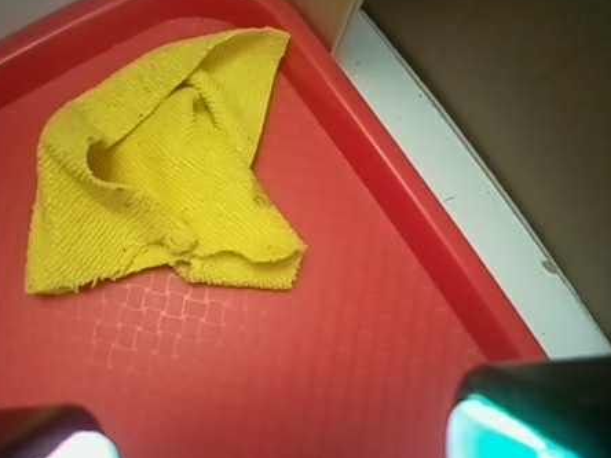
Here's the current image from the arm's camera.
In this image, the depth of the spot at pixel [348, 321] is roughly 197 mm.
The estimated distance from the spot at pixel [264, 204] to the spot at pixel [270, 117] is 52 mm.
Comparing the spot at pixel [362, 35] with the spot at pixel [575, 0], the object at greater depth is the spot at pixel [362, 35].
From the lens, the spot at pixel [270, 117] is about 214 mm away.
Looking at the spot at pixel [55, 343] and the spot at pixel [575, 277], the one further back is the spot at pixel [575, 277].
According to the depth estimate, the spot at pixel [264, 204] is 181 mm from the camera.
